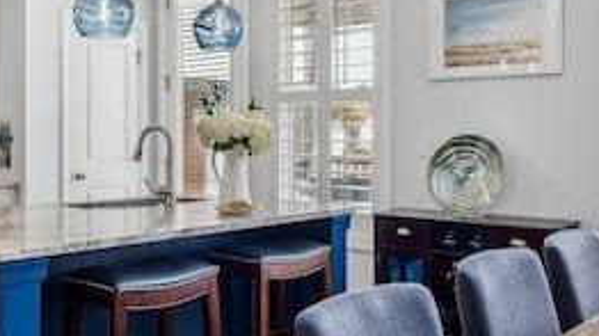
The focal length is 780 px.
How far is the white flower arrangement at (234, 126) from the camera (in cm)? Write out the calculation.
Edges: (196, 129), (273, 129)
Actual size ≈ 31.7 cm
Size in the image = 273 − 196 = 77 px
Distance = focal length × actual size / size in the image = 780 × 31.7 / 77 = 321.1 cm
